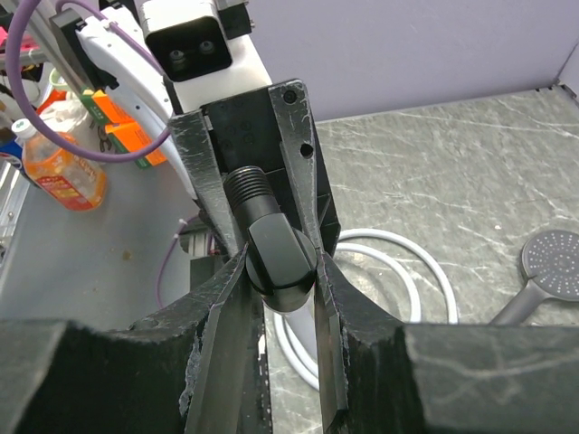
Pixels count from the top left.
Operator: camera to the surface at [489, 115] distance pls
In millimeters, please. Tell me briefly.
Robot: 785 mm.
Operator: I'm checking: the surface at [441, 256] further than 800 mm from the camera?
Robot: no
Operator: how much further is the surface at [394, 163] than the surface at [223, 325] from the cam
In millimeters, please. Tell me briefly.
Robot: Roughly 647 mm.
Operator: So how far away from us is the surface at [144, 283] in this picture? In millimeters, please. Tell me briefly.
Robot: 636 mm from the camera.
